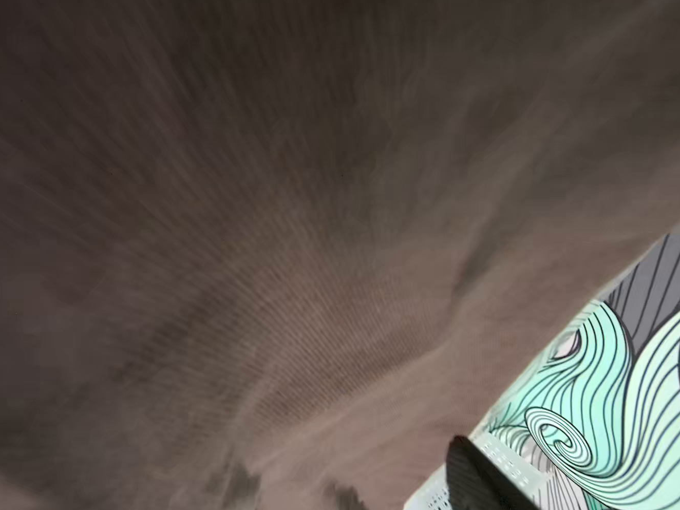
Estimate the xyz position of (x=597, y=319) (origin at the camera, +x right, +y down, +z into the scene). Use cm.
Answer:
(31.1, 7.4, 44.7)

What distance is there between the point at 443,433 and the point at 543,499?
689 millimetres

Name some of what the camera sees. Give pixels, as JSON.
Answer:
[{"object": "brown cloth", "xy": [200, 205]}]

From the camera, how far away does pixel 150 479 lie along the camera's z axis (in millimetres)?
77

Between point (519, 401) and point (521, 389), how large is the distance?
0.097 feet

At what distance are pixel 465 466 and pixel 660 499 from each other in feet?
1.975

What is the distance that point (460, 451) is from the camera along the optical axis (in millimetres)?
88

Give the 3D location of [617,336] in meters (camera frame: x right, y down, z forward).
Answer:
(0.326, 0.090, 0.437)

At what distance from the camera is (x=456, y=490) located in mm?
91

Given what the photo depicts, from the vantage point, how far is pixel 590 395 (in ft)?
1.658

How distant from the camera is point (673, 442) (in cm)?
43.7

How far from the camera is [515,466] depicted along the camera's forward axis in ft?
2.062

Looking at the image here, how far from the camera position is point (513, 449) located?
70.2 centimetres

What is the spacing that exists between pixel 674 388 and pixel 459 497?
1.548 feet

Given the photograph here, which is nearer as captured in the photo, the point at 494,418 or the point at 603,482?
the point at 603,482

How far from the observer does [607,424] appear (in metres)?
0.501
